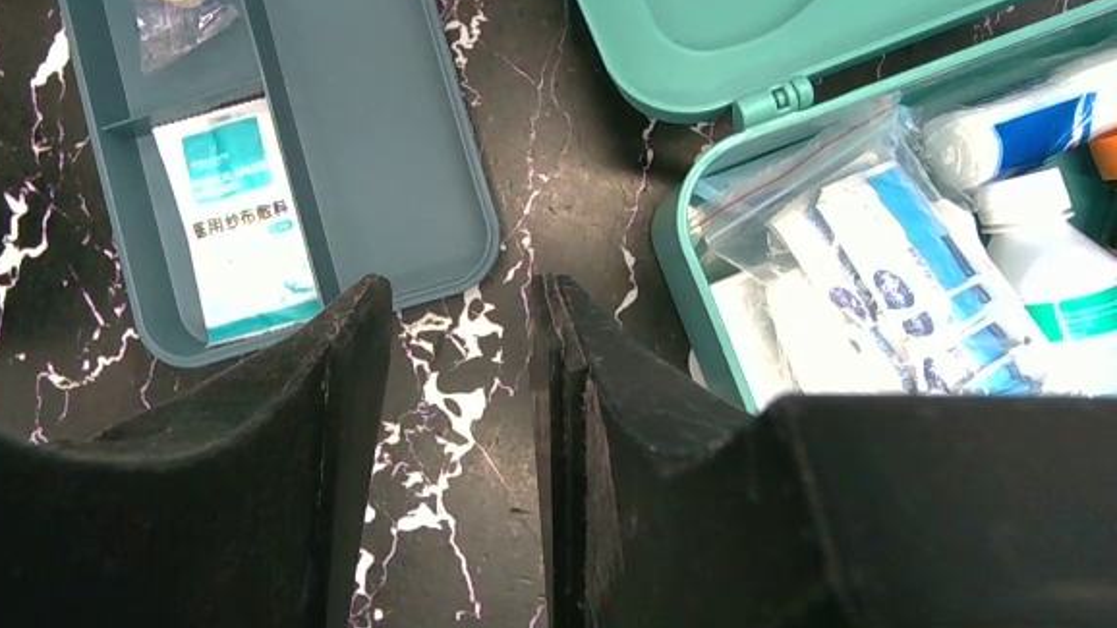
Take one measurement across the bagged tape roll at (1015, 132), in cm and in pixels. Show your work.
Real size ≈ 2.6 cm
Edge pixels: (1016, 94), (1043, 162)
Size in the image = √((1043 − 1016)² + (162 − 94)²) = 73 px
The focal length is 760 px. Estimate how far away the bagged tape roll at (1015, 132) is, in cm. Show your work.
Distance from the camera = focal length × real size / size in the image = 760 × 2.6 / 73 = 27.1 cm
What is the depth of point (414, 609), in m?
0.32
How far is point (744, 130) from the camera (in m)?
0.20
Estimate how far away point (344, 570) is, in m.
0.10
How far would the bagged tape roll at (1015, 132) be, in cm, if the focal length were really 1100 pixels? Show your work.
Distance from the camera = focal length × real size / size in the image = 1100 × 2.6 / 73 = 39.2 cm
